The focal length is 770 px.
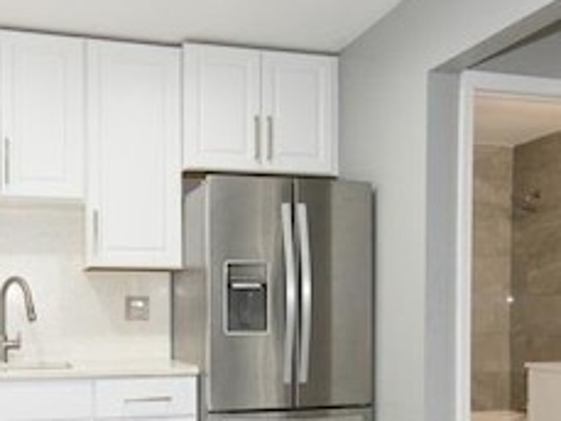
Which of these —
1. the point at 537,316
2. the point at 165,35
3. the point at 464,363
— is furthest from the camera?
the point at 537,316

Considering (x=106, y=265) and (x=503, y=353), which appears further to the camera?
(x=503, y=353)

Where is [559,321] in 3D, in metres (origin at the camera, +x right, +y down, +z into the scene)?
(1.97, 0.81, 5.53)

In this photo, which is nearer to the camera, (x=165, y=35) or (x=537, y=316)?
(x=165, y=35)

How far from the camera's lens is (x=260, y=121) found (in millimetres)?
3818

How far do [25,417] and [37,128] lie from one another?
1.31 meters

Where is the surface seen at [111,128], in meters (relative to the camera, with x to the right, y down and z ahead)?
(-0.79, -0.37, 3.64)

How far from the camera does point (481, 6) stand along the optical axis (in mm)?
2872

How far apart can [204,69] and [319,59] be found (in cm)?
59

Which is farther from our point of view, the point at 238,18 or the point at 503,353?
the point at 503,353

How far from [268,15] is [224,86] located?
0.43 m

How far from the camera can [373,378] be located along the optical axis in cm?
347

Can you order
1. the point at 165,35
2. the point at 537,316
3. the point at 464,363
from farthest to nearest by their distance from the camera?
the point at 537,316 > the point at 165,35 > the point at 464,363

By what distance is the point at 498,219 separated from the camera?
6020 millimetres

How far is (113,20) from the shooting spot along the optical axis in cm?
352

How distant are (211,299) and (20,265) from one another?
110 cm

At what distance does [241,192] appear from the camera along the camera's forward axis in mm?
3378

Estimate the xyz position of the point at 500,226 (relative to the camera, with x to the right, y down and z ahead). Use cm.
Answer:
(166, 15, 603)

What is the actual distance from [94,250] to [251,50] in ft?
4.02

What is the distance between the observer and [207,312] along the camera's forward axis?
3287 mm

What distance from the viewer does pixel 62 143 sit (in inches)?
141

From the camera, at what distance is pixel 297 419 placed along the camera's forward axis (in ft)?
10.8

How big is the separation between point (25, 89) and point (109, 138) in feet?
1.39
